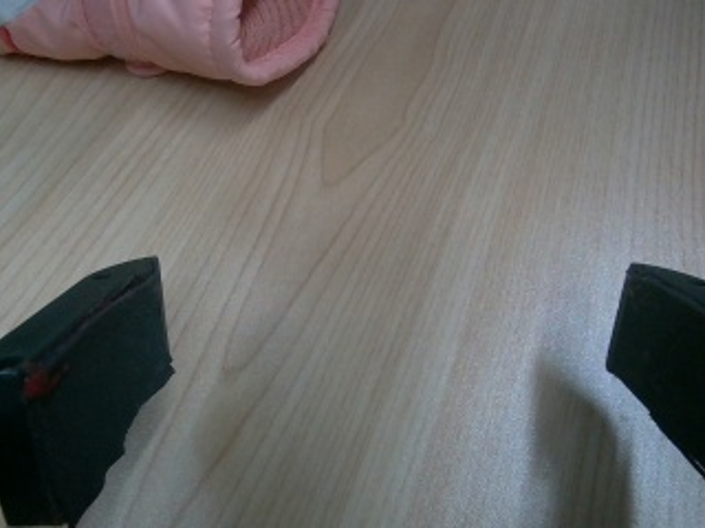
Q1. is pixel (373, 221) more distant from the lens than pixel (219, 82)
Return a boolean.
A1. False

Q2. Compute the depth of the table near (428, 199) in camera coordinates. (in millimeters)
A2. 134 mm

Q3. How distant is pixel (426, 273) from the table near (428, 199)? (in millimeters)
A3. 24 mm

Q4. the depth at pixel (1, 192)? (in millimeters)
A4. 144 mm

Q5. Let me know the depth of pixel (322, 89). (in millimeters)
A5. 160 mm

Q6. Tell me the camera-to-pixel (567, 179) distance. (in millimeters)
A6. 135 mm

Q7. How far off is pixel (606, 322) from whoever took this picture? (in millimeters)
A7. 112 mm

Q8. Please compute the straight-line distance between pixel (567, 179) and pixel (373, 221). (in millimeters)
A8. 56 mm

